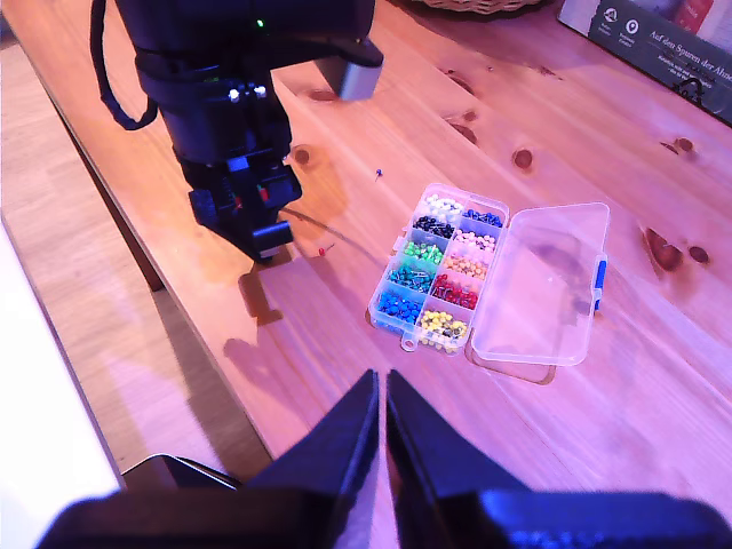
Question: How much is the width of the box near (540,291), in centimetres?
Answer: 13.2 centimetres

